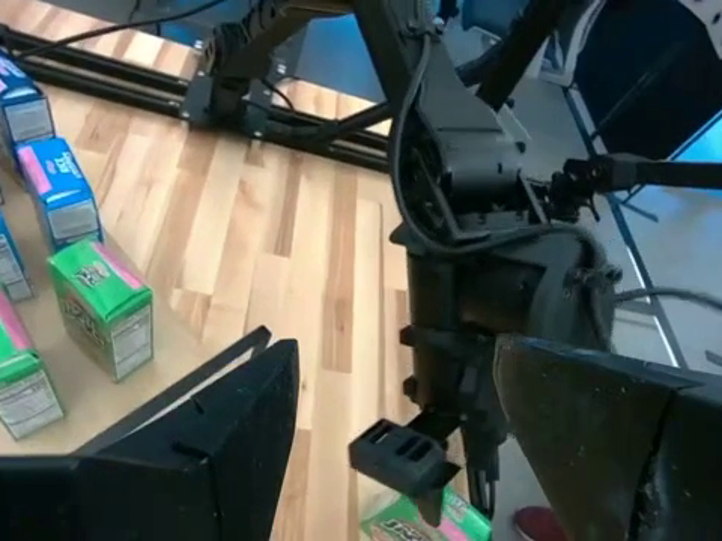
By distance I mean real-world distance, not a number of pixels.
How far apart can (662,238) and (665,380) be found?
12.195 ft

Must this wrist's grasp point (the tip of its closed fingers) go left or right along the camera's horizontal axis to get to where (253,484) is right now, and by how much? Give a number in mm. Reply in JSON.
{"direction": "left", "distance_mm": 25}

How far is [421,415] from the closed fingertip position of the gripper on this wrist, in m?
0.265

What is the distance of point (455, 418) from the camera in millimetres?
352

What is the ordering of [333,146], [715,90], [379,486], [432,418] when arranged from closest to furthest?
[432,418]
[379,486]
[333,146]
[715,90]

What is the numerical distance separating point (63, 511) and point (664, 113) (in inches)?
151.08

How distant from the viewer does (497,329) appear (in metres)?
0.292

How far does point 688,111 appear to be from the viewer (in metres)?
3.013

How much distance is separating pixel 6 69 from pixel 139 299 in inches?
11.33

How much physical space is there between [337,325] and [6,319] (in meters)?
0.386

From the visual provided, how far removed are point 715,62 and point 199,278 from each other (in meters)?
3.398

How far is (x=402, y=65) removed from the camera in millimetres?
344

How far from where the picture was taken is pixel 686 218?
3494 millimetres

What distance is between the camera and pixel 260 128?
77.3cm

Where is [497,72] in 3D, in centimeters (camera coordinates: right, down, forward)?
(19.1, -27.8, 68.8)

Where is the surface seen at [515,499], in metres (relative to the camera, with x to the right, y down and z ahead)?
(0.485, 0.723, 1.528)

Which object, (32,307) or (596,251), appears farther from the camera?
(32,307)

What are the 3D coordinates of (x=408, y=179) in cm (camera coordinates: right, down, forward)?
(3.0, -5.9, 31.7)

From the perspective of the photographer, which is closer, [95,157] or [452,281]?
[452,281]

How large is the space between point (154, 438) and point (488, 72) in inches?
28.75

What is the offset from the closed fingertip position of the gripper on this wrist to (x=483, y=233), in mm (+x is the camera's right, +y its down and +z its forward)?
(66, -42, 187)

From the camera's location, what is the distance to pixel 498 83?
2.301 feet

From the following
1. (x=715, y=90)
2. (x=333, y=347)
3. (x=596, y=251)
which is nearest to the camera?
(x=596, y=251)

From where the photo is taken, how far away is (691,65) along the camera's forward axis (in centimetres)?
298.0

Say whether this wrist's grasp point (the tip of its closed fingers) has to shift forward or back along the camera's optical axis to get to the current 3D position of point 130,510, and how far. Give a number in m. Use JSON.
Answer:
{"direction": "back", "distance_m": 0.066}

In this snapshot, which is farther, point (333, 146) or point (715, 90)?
point (715, 90)

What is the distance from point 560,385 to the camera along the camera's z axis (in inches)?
3.07
